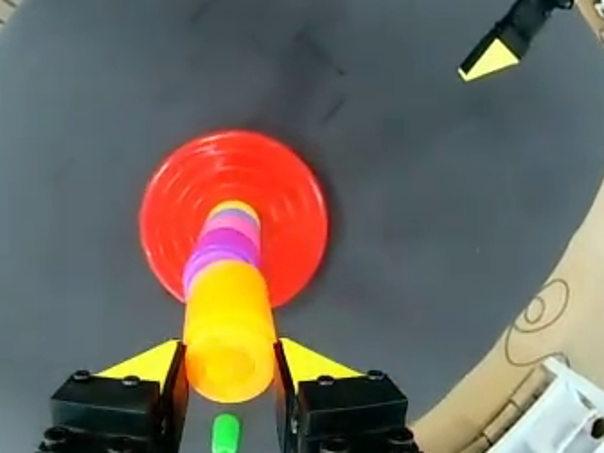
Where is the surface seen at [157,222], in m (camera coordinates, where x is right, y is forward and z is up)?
(-0.127, 0.320, 0.003)

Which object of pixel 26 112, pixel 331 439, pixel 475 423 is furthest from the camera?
pixel 475 423

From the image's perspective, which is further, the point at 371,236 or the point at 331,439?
the point at 371,236

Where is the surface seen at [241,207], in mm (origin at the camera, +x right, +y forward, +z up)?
(-49, 310, 16)

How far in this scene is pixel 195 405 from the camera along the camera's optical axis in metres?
0.38

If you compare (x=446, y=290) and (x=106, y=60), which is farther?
(x=446, y=290)

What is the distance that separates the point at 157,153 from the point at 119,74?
0.09m

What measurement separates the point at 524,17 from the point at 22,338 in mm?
554

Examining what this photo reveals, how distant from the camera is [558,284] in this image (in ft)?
3.89

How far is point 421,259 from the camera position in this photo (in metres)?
0.37

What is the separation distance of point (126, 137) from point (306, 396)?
1.033 feet

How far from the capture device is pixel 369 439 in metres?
0.08

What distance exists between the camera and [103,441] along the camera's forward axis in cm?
6.8

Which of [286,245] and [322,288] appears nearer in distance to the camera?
[286,245]

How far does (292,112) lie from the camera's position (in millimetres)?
336

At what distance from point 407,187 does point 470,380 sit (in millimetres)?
1165

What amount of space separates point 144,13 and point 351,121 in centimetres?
22.7

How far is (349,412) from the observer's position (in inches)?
3.23

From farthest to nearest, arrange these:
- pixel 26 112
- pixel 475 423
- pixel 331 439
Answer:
pixel 475 423 > pixel 26 112 > pixel 331 439

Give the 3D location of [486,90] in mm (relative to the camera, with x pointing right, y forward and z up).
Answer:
(199, 349, 137)

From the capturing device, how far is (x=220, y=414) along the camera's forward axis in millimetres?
380

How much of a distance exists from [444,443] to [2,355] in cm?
147.9

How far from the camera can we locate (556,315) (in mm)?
1205
